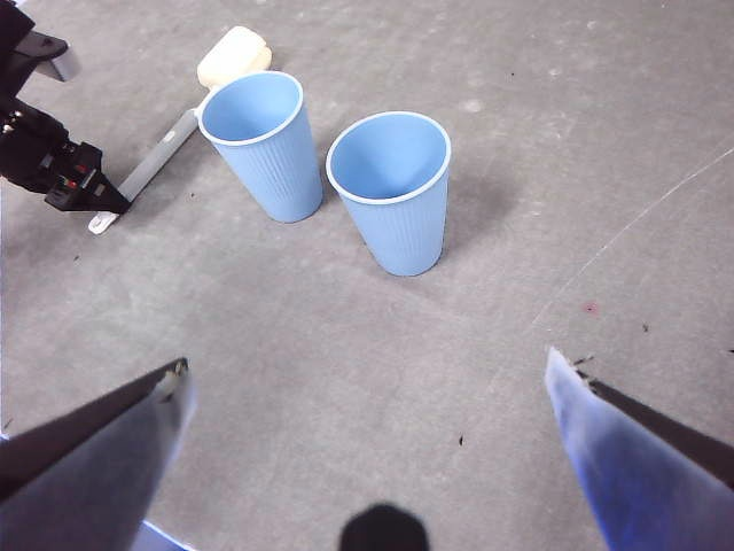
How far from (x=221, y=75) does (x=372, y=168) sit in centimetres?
25.7

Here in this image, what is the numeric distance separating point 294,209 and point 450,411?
0.213m

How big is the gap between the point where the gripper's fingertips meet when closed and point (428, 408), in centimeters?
22.7

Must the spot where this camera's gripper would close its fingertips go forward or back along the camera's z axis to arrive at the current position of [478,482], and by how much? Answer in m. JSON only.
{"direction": "forward", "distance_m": 0.184}

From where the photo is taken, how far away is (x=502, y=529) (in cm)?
30.2

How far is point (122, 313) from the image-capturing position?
44.1 centimetres

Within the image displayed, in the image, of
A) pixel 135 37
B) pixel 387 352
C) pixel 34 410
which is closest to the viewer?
pixel 387 352

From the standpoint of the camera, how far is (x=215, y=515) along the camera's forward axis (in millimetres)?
337

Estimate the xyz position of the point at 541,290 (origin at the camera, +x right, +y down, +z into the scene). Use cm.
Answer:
(12.2, 1.3, 38.0)

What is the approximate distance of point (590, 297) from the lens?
1.212ft

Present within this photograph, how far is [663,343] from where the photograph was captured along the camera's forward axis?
0.342m

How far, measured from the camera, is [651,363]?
33.7 centimetres

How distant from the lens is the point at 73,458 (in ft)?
0.273

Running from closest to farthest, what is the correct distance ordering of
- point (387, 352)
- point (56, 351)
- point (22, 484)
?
point (22, 484) → point (387, 352) → point (56, 351)

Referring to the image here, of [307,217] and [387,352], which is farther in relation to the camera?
[307,217]

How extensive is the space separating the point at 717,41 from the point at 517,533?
0.472m

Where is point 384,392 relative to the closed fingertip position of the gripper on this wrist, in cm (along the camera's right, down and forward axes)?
(0.6, 5.7, 22.7)

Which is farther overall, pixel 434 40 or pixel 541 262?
pixel 434 40

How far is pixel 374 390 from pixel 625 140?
11.74 inches

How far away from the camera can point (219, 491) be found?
13.57 inches

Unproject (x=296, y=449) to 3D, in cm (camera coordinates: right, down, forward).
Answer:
(-5.4, 11.9, 35.0)

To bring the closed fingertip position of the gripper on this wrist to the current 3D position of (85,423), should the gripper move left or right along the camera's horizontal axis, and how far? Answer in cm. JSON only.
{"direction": "left", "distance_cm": 5.1}

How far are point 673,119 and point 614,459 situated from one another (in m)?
0.429

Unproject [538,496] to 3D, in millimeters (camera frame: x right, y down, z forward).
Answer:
(96, 132, 308)

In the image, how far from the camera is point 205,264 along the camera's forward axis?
453mm

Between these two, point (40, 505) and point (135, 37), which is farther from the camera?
point (135, 37)

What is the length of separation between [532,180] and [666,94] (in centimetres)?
14.9
